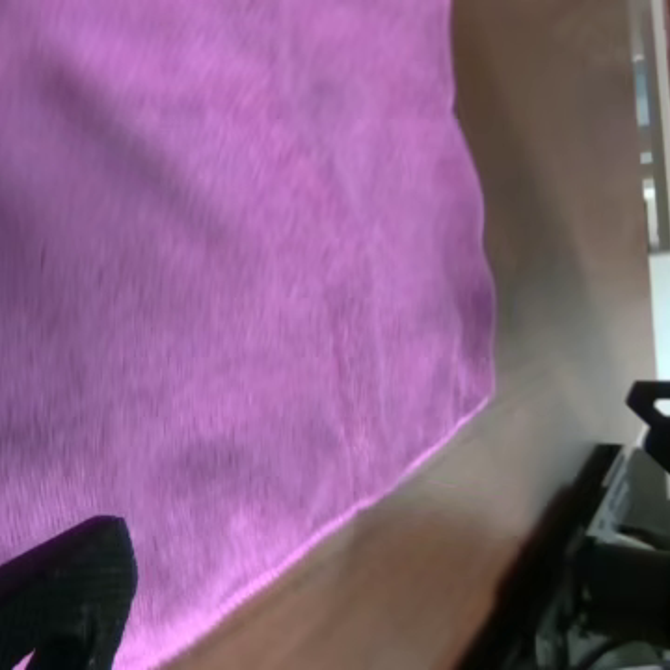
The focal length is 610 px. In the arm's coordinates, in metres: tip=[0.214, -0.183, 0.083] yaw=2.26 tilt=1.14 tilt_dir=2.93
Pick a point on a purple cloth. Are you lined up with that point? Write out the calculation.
Purple cloth: at (151, 285)
Where the gripper would land if lowered vertically: (68, 506)
Offset right in the picture ≈ 0.019 m
Offset up in the picture ≈ 0.057 m
Picture right, in the arm's axes = (cos(yaw), sin(yaw)) = (cos(2.26), sin(2.26)) = (-0.636, 0.772)
Picture up, in the arm's axes = (-sin(yaw), cos(yaw)) = (-0.772, -0.636)
Move = offset right × picture right + offset up × picture up = 0.019 × (-0.636, 0.772) + 0.057 × (-0.772, -0.636) = (-0.056, -0.022) m
New position = tip + move = (0.214, -0.183) + (-0.056, -0.022) = (0.158, -0.205) m
Distance to move = √((-0.056)² + (-0.022)²) = 0.060 m
Lined up (within 0.02 m)? 0.060 ≥ 0.02, so no
